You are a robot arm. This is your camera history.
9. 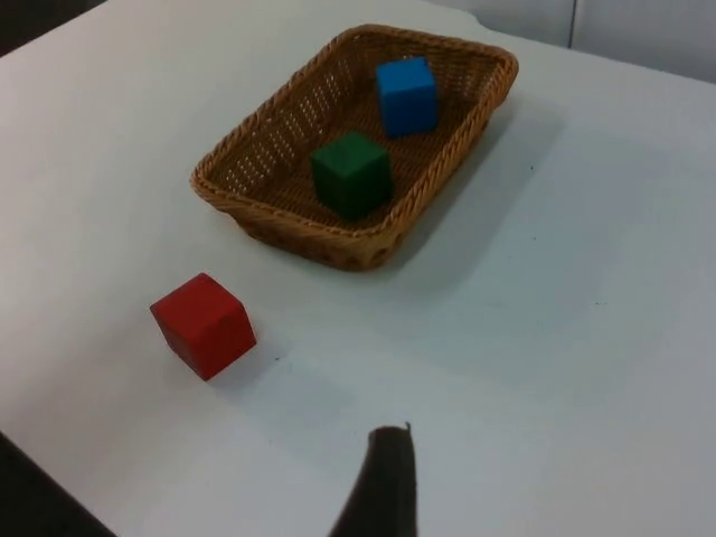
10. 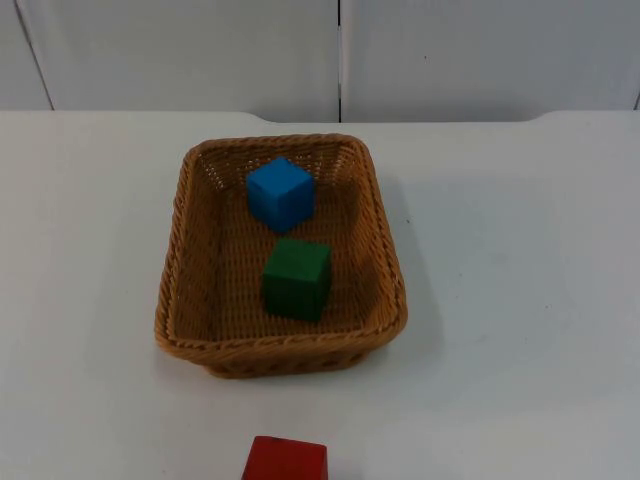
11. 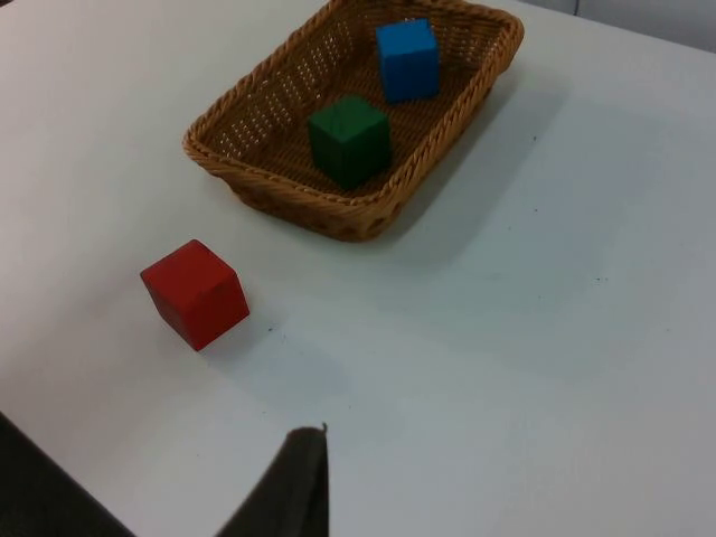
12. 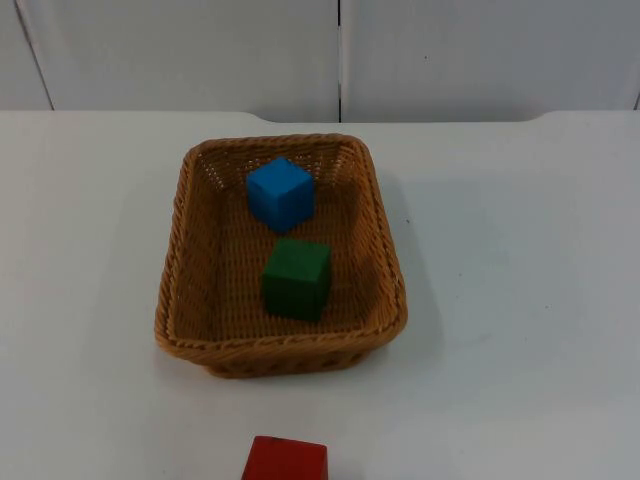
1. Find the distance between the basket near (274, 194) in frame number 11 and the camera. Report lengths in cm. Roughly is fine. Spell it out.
fifty-one centimetres
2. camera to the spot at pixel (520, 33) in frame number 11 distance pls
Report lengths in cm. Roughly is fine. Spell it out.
sixty-one centimetres
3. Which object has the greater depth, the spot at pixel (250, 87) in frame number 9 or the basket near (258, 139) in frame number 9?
the spot at pixel (250, 87) in frame number 9
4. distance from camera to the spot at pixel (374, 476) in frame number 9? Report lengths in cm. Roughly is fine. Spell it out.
ten centimetres
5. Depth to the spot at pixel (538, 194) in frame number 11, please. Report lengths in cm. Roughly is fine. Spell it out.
fifty-seven centimetres
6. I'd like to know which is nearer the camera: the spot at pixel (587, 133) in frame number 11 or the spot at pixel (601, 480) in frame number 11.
the spot at pixel (601, 480) in frame number 11
